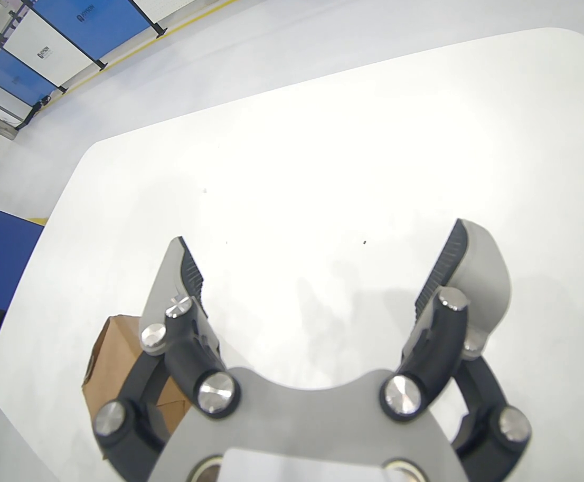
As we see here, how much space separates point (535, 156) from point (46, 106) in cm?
701.2

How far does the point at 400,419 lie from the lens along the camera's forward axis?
54 mm

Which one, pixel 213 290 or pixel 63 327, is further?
pixel 63 327

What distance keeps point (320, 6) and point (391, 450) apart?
2.35m

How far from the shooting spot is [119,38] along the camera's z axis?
123.46 inches

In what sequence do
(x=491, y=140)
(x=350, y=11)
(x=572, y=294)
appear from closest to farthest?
(x=572, y=294), (x=491, y=140), (x=350, y=11)

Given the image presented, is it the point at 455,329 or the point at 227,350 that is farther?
the point at 227,350

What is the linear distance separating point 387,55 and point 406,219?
1411 mm

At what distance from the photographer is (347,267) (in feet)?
0.79

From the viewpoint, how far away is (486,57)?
0.25 m

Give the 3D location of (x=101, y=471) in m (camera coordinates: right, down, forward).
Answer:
(-0.219, 0.265, 0.291)

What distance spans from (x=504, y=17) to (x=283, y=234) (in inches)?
61.61

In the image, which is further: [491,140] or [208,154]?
[208,154]

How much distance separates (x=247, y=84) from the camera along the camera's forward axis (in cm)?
167.6

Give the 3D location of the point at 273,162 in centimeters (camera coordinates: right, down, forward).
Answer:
(-1.9, -10.7, 33.5)

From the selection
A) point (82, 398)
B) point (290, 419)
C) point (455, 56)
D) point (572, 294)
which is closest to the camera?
point (290, 419)

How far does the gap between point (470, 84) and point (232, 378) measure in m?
0.34

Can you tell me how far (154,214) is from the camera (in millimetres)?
415

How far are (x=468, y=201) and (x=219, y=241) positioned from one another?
27.6 cm

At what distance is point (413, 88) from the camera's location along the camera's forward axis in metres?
0.28

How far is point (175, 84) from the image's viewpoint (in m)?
2.21

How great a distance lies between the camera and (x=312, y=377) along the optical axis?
0.733 feet

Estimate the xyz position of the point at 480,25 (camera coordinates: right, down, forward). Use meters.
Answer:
(0.887, -1.009, 0.999)
